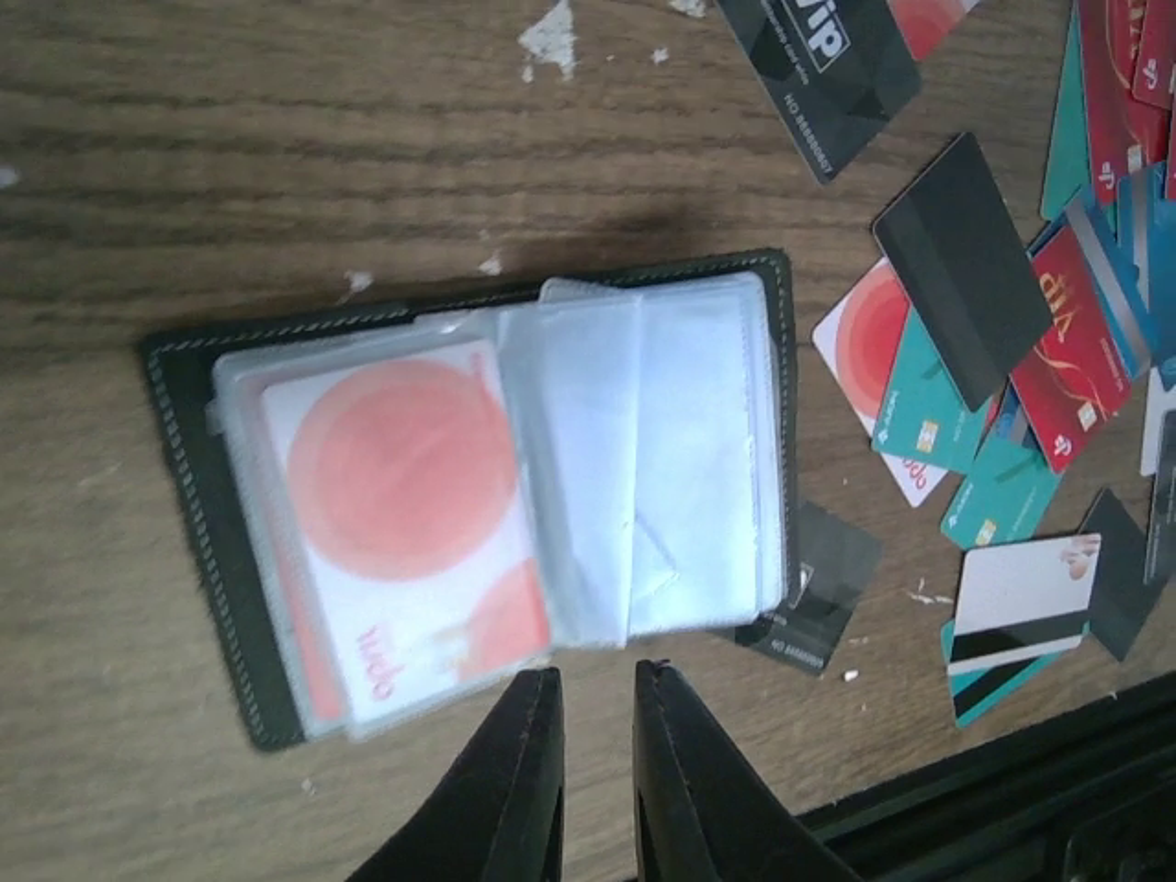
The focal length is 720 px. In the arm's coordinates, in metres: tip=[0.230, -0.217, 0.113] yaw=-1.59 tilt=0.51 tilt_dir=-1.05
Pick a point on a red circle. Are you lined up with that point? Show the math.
Red circle: pixel (401, 476)
Spot straight below the gripper: (438, 530)
Gap right in the image ≈ -0.007 m
Gap up in the image ≈ 0.015 m
Image right, in the arm's axes = (cos(yaw), sin(yaw)) = (cos(-1.59), sin(-1.59)) = (-0.019, -1.000)
Image up, in the arm's axes = (-sin(yaw), cos(yaw)) = (1.000, -0.019)
Move = gap right × image right + gap up × image up = -0.007 × (-0.019, -1.000) + 0.015 × (1.000, -0.019) = (0.015, 0.007) m
Goal = tip + move = (0.230, -0.217) + (0.015, 0.007) = (0.245, -0.210) m
Distance to move = √(0.015² + 0.007²) = 0.017 m
Lined up (within 0.02 m)? 0.017 < 0.02, so yes
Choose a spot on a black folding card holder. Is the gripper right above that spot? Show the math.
Black folding card holder: pixel (177, 357)
Spot straight below the gripper: (438, 530)
Gap right in the image ≈ -0.052 m
Gap up in the image ≈ 0.044 m
Image right, in the arm's axes = (cos(yaw), sin(yaw)) = (cos(-1.59), sin(-1.59)) = (-0.019, -1.000)
Image up, in the arm's axes = (-sin(yaw), cos(yaw)) = (1.000, -0.019)
Move = gap right × image right + gap up × image up = -0.052 × (-0.019, -1.000) + 0.044 × (1.000, -0.019) = (0.045, 0.051) m
Goal = tip + move = (0.230, -0.217) + (0.045, 0.051) = (0.275, -0.166) m
Distance to move = √(0.045² + 0.051²) = 0.068 m
Lined up (within 0.02 m)? 0.068 ≥ 0.02, so no
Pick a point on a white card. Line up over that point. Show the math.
White card: pixel (1022, 607)
Spot straight below the gripper: (438, 530)
Gap right in the image ≈ 0.249 m
Gap up in the image ≈ -0.071 m
Image right, in the arm's axes = (cos(yaw), sin(yaw)) = (cos(-1.59), sin(-1.59)) = (-0.019, -1.000)
Image up, in the arm's axes = (-sin(yaw), cos(yaw)) = (1.000, -0.019)
Move = gap right × image right + gap up × image up = 0.249 × (-0.019, -1.000) + (-0.071) × (1.000, -0.019) = (-0.076, -0.248) m
Goal = tip + move = (0.230, -0.217) + (-0.076, -0.248) = (0.154, -0.465) m
Distance to move = √((-0.076)² + (-0.248)²) = 0.259 m
Already lined up (within 0.02 m)? 0.259 ≥ 0.02, so no
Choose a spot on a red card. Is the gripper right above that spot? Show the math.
Red card: pixel (1072, 384)
Spot straight below the gripper: (438, 530)
Gap right in the image ≈ 0.261 m
Gap up in the image ≈ 0.023 m
Image right, in the arm's axes = (cos(yaw), sin(yaw)) = (cos(-1.59), sin(-1.59)) = (-0.019, -1.000)
Image up, in the arm's axes = (-sin(yaw), cos(yaw)) = (1.000, -0.019)
Move = gap right × image right + gap up × image up = 0.261 × (-0.019, -1.000) + 0.023 × (1.000, -0.019) = (0.018, -0.261) m
Goal = tip + move = (0.230, -0.217) + (0.018, -0.261) = (0.248, -0.478) m
Distance to move = √(0.018² + (-0.261)²) = 0.262 m
Lined up (within 0.02 m)? 0.262 ≥ 0.02, so no
